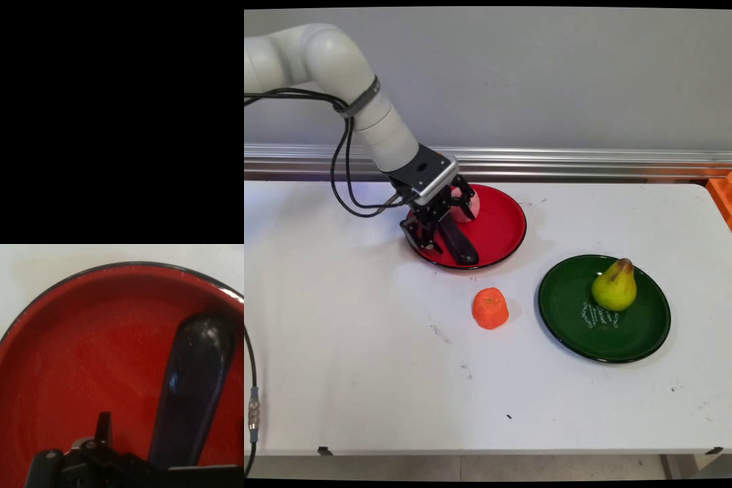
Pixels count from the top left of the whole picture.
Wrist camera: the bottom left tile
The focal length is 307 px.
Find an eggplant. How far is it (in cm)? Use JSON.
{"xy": [198, 381], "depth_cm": 19.2}
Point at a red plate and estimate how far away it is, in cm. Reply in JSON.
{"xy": [59, 371], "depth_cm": 25.6}
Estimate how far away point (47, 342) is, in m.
0.25
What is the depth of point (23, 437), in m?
0.26
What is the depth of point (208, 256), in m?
0.22
